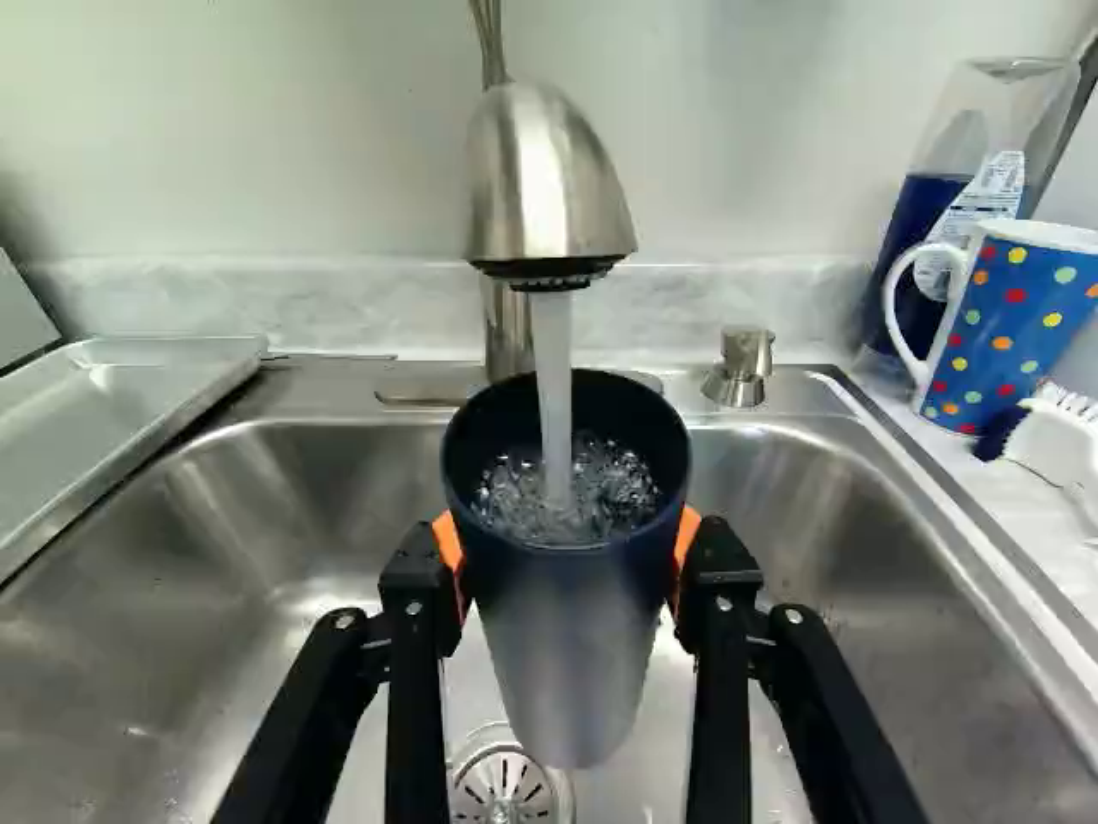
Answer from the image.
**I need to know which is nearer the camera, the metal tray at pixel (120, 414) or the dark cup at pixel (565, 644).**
the dark cup

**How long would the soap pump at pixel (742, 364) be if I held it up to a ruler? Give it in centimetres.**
6.6 centimetres

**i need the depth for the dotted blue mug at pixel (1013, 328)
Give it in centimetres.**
26.2 centimetres

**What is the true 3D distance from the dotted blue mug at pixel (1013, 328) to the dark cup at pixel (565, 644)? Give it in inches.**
14.0 inches

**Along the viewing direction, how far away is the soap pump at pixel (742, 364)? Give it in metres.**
0.339 metres

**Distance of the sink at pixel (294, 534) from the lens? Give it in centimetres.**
38.7 centimetres

